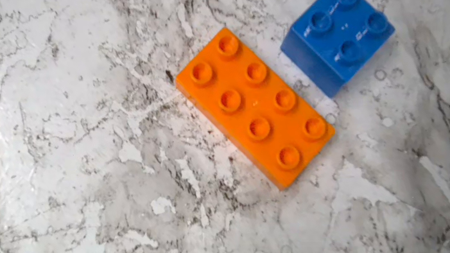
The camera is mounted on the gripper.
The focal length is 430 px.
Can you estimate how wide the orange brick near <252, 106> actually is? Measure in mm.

32 mm

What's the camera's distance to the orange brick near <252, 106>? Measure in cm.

17.8 cm

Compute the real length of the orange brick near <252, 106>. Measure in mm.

62 mm

